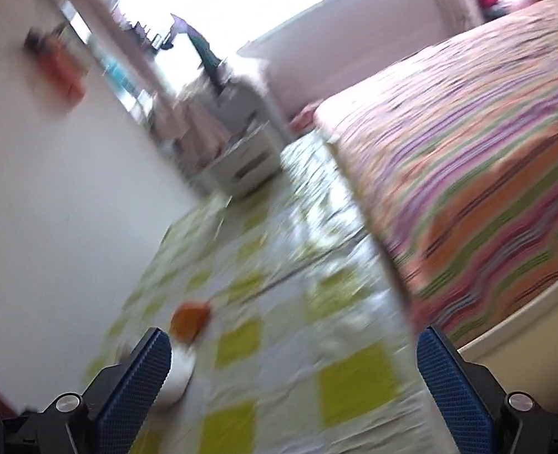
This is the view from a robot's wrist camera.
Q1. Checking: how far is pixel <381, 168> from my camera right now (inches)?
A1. Looks like 20.2 inches.

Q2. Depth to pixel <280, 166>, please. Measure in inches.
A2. Roughly 33.2 inches.

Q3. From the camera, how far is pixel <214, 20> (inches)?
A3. Roughly 92.9 inches from the viewpoint.

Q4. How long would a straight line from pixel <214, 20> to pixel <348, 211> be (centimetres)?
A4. Around 260.8 centimetres, point to point.

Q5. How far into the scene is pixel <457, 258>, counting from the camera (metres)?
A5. 0.292 metres.

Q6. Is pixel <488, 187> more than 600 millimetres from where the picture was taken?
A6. nope

